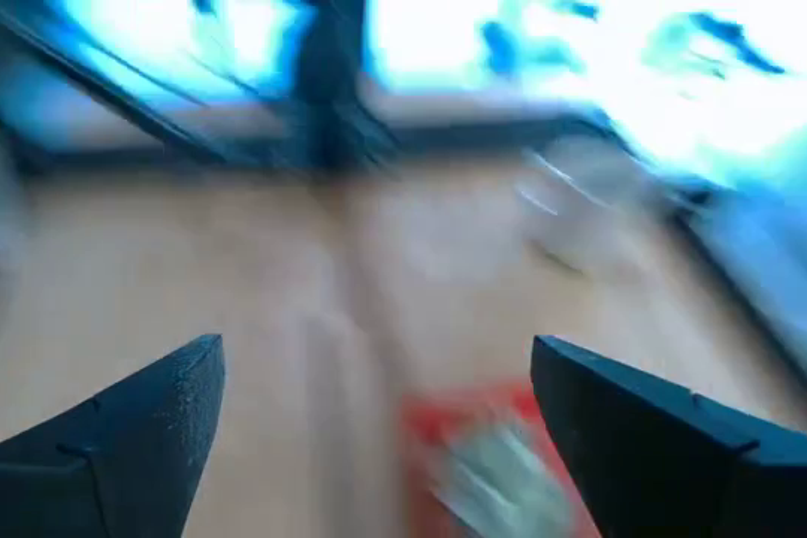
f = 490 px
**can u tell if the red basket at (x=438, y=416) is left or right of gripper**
right

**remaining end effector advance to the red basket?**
22.5 cm

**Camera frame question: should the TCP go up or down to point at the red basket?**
down

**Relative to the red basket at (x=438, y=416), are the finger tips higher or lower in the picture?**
higher

